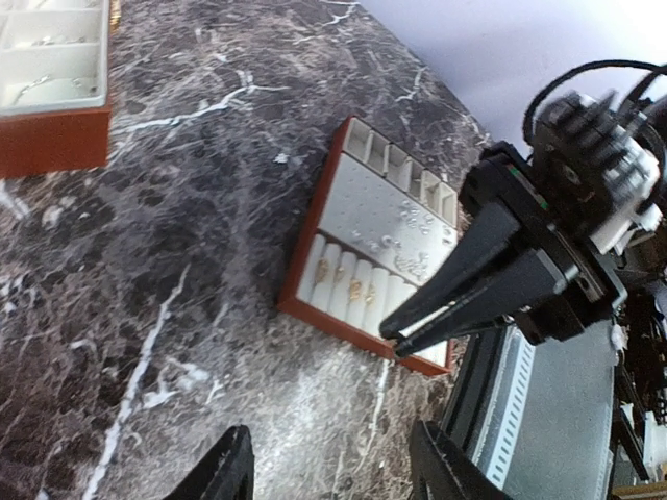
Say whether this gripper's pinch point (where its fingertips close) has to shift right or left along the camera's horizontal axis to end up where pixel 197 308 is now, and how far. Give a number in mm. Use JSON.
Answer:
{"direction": "left", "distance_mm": 82}

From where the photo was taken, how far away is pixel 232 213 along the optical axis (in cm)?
25.4

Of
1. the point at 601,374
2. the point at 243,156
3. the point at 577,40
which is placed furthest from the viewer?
the point at 601,374

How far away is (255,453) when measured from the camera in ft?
0.642

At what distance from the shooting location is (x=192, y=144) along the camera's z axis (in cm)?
25.6

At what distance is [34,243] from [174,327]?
105 mm

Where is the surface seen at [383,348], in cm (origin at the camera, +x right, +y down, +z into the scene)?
(4.4, 7.2, 25.9)

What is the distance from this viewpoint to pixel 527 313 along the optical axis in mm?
164

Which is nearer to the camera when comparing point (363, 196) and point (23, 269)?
point (23, 269)

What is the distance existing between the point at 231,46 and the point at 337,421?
36.1 centimetres

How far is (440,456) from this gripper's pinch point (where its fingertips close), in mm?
34

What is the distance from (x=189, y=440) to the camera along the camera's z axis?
0.179 metres

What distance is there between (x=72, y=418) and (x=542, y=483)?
1.593 feet

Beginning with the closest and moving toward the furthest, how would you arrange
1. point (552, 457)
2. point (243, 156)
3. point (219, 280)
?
point (219, 280) < point (243, 156) < point (552, 457)

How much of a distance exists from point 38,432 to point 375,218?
287 mm

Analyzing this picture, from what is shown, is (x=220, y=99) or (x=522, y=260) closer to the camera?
(x=522, y=260)

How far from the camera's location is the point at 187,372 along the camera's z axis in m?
0.195

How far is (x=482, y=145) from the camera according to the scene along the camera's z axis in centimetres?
55.3

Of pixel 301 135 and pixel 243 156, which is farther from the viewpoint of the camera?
pixel 301 135

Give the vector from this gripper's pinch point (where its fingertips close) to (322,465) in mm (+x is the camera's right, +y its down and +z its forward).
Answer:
(-4, 91, 121)

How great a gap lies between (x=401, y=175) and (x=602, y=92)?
0.506m

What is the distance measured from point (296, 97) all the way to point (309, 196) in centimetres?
11.9

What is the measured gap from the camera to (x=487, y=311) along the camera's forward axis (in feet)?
0.445

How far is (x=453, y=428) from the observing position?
286mm

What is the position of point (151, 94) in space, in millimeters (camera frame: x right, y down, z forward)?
(-142, -129, 252)

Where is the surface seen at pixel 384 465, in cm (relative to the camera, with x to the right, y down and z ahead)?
(4.5, 16.2, 23.6)

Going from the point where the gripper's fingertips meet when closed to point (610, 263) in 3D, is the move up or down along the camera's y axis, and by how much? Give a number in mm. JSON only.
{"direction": "up", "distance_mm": 49}
